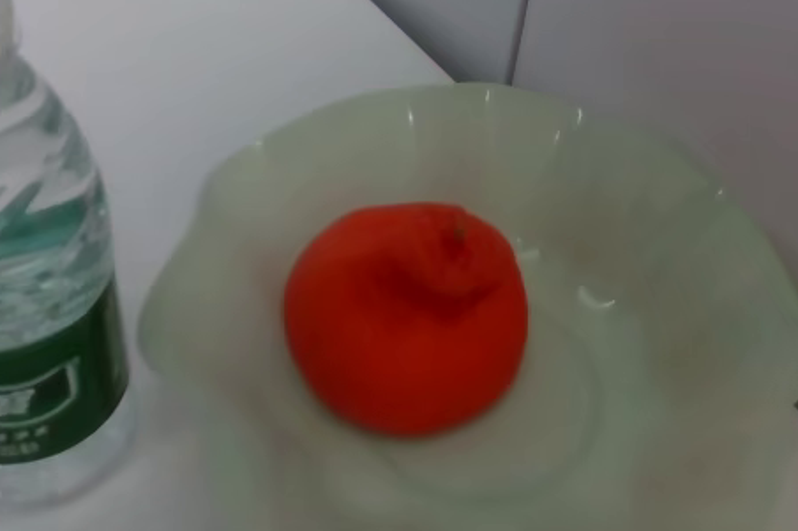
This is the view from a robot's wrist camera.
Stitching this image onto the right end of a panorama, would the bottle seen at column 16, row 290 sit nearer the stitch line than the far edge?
yes
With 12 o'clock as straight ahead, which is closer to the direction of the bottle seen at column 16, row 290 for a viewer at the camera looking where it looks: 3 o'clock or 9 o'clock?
9 o'clock
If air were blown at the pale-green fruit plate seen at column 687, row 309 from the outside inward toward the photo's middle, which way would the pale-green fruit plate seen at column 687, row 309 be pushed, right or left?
left
